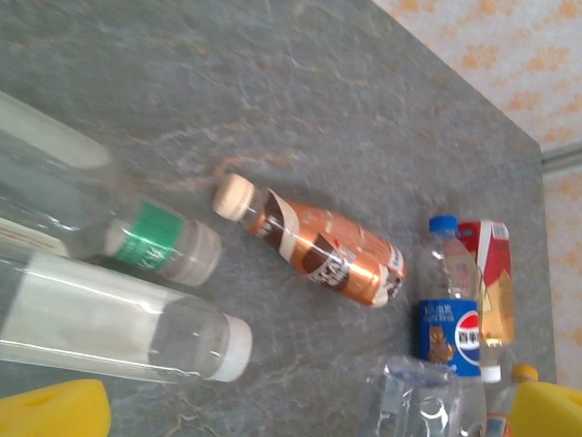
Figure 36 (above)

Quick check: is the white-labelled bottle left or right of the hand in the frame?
left
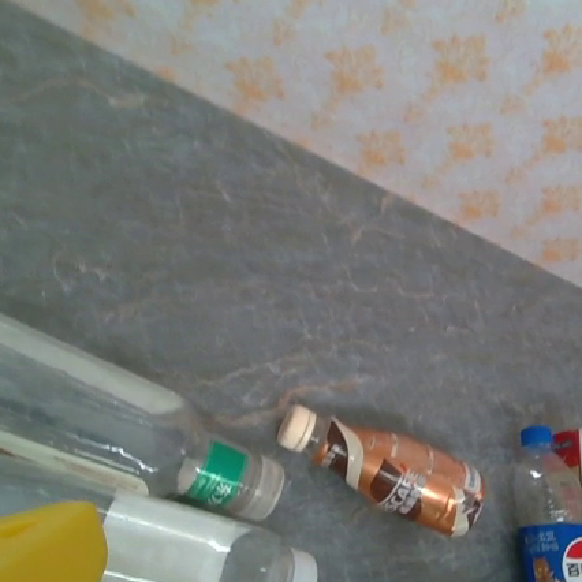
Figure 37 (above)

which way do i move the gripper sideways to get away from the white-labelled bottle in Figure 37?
right
